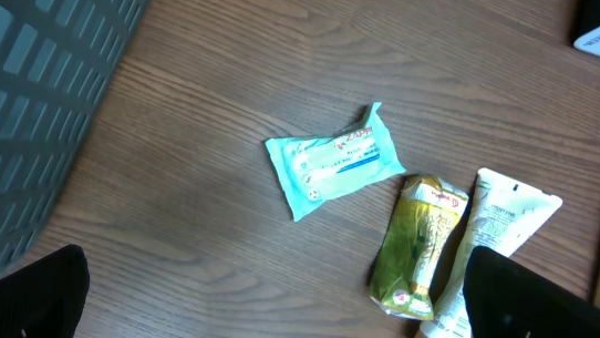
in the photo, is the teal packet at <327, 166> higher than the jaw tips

yes

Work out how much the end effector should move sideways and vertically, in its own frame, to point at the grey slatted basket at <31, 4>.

left: 0.119 m, up: 0.055 m

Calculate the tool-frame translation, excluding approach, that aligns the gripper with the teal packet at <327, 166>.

right: 0.054 m, down: 0.104 m

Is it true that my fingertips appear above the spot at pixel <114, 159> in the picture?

no

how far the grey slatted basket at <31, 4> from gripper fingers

0.176 m

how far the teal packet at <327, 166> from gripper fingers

0.259 m

